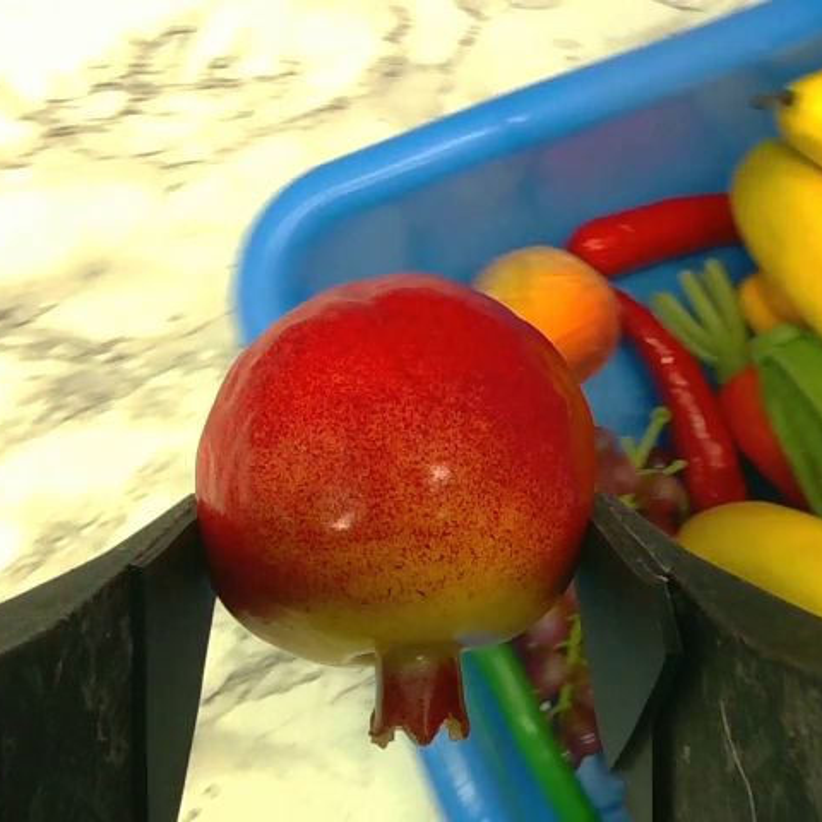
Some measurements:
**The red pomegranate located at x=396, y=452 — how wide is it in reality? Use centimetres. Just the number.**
6.4

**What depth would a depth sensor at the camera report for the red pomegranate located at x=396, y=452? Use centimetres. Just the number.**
10.7

